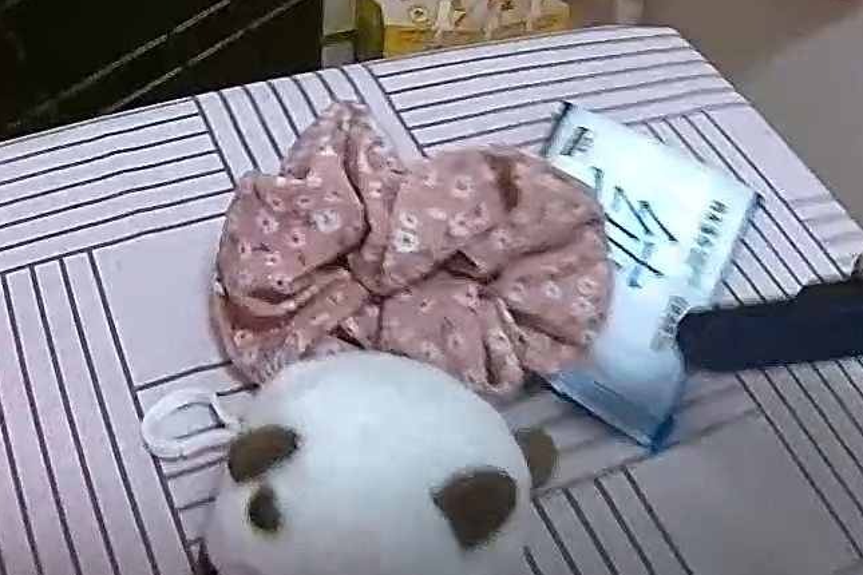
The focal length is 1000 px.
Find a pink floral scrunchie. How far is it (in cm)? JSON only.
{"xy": [411, 270], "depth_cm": 24.8}
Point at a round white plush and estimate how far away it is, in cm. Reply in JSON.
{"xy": [364, 531], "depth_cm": 19.4}
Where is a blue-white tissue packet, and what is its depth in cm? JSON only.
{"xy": [645, 257], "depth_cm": 31.6}
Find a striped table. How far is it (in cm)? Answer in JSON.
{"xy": [826, 511], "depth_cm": 28.4}
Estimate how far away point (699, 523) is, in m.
0.277
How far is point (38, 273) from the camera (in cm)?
30.2
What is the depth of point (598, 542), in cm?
27.0
